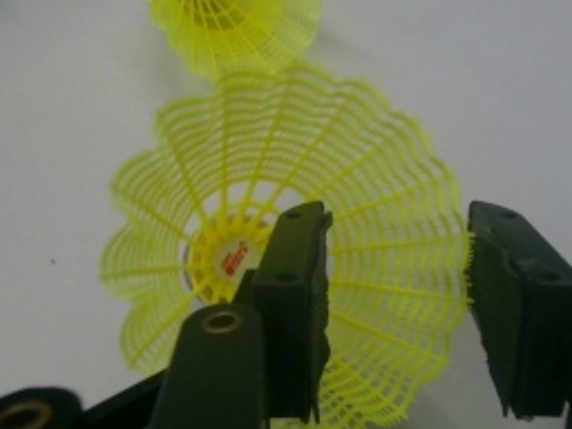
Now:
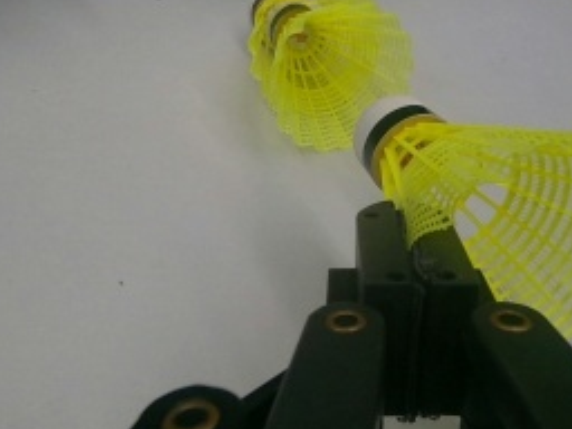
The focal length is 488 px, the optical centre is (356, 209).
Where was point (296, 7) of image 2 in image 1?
out of view
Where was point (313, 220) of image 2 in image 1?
hidden
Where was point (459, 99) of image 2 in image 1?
[388, 6]
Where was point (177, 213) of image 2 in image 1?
[101, 182]
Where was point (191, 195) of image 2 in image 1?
[113, 162]
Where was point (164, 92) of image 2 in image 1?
[76, 69]
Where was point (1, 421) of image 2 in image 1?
out of view
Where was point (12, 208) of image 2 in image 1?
out of view
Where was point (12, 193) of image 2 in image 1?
out of view
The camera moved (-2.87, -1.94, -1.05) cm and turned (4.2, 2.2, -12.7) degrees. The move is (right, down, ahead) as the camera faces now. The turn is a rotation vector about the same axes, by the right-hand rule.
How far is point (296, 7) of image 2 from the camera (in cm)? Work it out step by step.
Match in image 1: out of view, so can't triangulate
Depth by eye ~ 22.6 cm
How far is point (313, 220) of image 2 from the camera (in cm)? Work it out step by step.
Match in image 1: hidden, so can't triangulate
Depth by eye ~ 19.1 cm
